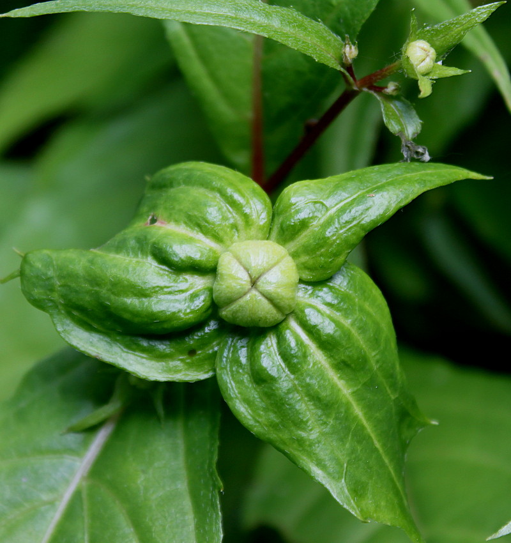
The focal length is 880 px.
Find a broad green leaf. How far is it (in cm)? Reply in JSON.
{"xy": [329, 393], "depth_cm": 10.0}
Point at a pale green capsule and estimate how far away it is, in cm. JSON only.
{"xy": [255, 283], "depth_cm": 9.9}
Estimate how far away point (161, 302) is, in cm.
10.0
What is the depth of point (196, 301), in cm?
10.1
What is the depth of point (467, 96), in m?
0.15
